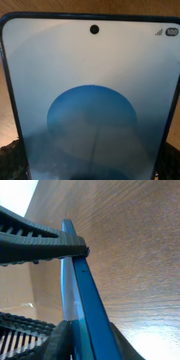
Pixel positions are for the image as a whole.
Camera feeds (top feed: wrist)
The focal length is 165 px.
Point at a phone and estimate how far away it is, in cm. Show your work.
Position in the image: (94, 76)
Opposite edges: (10, 97), (178, 97)
Apparent size = 178 - 10 = 168 px
Real size ≈ 7.5 cm
Distance from the camera = focal length * real size / apparent size = 165 * 7.5 / 168 = 7.4 cm
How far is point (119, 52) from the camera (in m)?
0.064
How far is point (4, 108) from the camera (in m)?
0.247
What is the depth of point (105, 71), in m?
0.067
